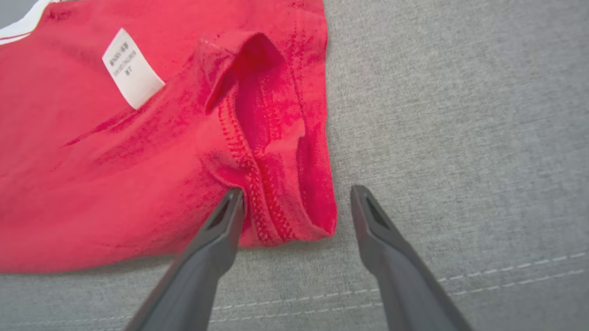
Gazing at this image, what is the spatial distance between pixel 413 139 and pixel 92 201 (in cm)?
17.0

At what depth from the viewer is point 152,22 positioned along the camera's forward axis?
19.4cm

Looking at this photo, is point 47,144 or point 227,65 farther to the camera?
point 47,144

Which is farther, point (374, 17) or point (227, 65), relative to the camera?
point (374, 17)

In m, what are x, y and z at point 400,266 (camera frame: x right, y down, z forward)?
(0.029, 0.028, 0.073)

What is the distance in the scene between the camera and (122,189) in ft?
0.454

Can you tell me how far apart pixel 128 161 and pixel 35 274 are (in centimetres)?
9.9

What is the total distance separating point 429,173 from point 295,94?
0.068 metres

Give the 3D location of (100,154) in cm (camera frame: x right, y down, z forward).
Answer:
(-11.1, -0.6, 14.7)

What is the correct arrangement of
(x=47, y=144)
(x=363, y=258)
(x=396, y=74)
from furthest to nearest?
(x=47, y=144) → (x=396, y=74) → (x=363, y=258)

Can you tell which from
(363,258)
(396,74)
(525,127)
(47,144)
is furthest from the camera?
(47,144)

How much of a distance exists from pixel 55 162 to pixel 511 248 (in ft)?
0.784

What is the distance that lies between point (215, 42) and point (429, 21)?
10.7 cm

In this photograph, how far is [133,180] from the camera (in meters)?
0.138

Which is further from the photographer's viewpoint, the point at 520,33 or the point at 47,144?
the point at 47,144

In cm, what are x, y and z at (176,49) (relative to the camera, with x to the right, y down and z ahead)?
(-7.8, -7.7, 17.4)

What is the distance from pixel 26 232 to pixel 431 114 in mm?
235

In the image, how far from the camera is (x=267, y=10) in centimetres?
15.7

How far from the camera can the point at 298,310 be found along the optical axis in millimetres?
120

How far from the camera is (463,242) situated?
10.7cm

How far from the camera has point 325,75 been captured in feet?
0.455

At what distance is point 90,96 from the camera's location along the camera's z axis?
17.5cm

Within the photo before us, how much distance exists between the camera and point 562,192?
102mm
